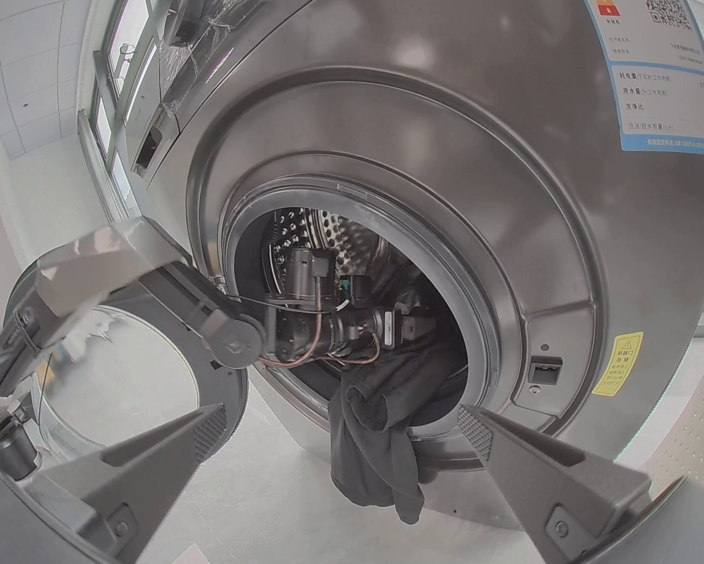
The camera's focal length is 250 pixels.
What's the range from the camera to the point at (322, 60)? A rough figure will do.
Around 0.11 m
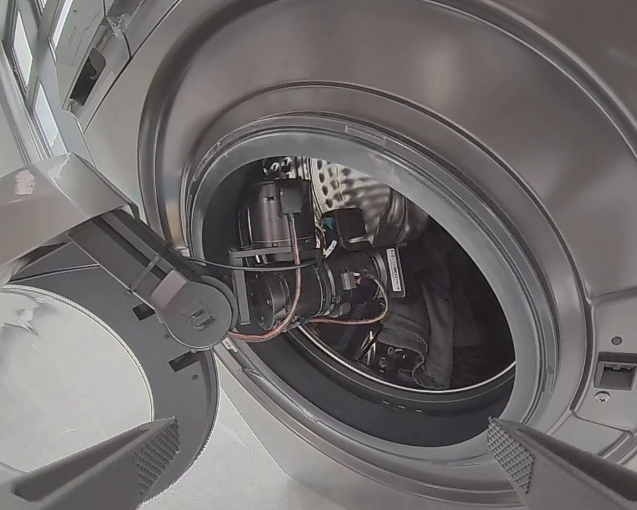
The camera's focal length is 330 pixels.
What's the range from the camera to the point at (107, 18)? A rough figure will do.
Around 0.19 m
